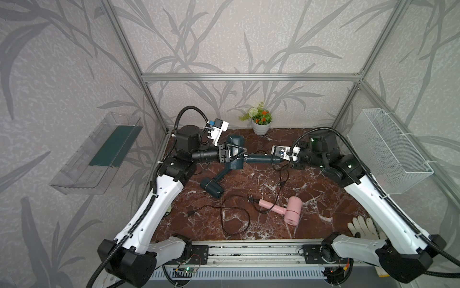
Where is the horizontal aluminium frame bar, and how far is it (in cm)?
(347, 77), 96.6 cm
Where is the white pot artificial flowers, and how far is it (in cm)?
(261, 119), 107.7 cm
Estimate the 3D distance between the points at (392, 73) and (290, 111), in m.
0.529
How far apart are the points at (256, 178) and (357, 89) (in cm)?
75.9
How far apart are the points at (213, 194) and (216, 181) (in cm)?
7.7
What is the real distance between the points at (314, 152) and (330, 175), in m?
0.080
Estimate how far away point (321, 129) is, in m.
0.502
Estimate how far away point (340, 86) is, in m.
1.034
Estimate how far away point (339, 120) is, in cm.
118.6
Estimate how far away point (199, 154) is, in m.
0.560
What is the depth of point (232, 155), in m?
0.595
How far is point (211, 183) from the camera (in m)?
0.910
